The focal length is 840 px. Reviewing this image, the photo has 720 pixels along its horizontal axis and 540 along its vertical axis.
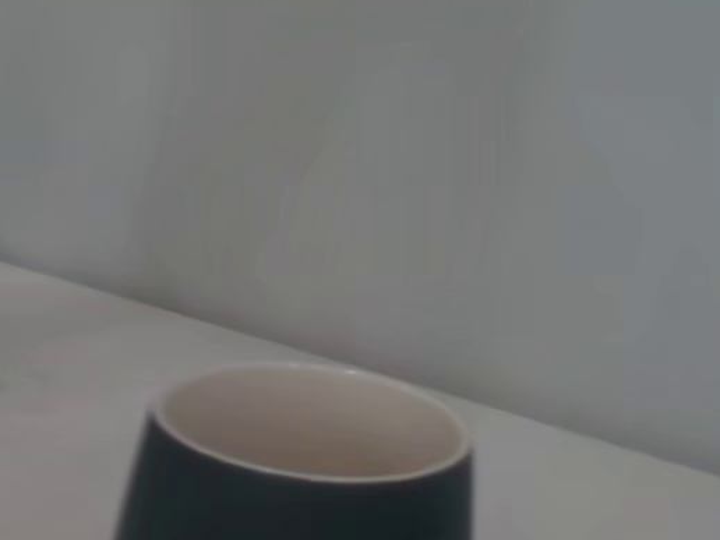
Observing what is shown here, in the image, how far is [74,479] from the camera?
40.6 centimetres

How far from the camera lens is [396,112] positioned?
21.31 inches

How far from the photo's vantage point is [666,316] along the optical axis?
50.3 centimetres

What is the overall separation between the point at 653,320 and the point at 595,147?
10.9cm

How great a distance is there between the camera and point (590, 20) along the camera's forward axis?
0.486 meters

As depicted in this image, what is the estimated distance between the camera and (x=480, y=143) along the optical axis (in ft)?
1.718

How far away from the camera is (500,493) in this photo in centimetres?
44.9

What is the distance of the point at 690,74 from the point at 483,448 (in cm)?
24.2

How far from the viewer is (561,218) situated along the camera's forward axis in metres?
0.514

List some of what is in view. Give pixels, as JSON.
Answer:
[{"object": "cup", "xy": [307, 483]}]

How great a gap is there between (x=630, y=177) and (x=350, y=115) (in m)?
0.181

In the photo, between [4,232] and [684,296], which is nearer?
[684,296]

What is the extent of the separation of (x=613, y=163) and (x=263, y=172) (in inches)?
9.26

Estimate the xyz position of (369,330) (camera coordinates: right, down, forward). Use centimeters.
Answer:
(0.6, 4.1, 57.9)

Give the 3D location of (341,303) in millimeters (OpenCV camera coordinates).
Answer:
(-13, 23, 583)

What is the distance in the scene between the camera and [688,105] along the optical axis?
475 mm
